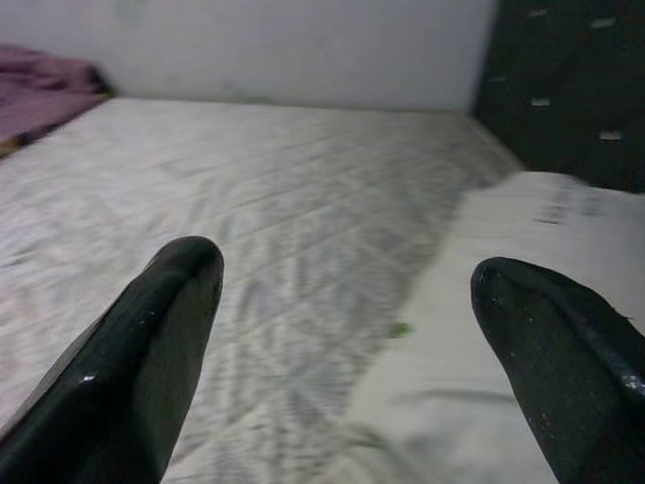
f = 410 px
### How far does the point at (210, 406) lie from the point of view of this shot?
About 462 millimeters.

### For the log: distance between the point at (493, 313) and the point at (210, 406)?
About 441 millimeters.

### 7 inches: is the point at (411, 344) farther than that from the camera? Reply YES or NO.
YES.

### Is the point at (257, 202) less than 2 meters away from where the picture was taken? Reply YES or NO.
YES.

